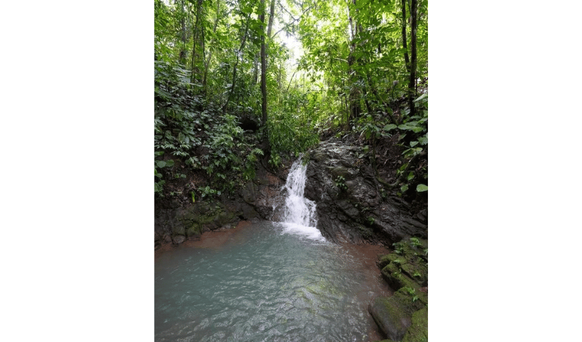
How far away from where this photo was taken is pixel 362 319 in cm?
269

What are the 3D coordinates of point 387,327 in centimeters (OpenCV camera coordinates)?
(113, 183, 241)

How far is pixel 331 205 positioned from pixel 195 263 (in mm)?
3498

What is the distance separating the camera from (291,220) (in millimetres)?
6238

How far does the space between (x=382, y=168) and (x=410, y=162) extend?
1.14 meters

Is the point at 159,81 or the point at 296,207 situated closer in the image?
the point at 159,81

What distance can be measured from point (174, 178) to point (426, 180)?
5.72m

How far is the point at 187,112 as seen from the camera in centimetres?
518

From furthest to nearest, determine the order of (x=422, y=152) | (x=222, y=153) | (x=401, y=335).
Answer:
(x=222, y=153) > (x=422, y=152) > (x=401, y=335)

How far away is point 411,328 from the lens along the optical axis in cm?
217

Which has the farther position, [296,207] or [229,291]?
[296,207]

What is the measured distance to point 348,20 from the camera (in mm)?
6535

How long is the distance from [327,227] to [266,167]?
2994mm

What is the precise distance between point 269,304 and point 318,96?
8205 mm

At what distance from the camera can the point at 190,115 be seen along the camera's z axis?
4.91 metres

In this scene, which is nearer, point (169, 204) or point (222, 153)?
point (169, 204)

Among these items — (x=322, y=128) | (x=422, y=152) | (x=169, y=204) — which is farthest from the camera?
(x=322, y=128)

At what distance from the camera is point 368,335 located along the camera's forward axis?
97.0 inches

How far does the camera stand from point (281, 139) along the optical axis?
7031 mm

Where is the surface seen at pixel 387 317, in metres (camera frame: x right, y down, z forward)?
(1.17, 1.78, 2.49)

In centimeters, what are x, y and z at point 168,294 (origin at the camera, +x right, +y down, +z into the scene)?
(-187, 189, 314)

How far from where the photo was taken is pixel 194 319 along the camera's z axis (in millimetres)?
2680

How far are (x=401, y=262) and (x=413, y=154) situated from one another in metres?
2.06
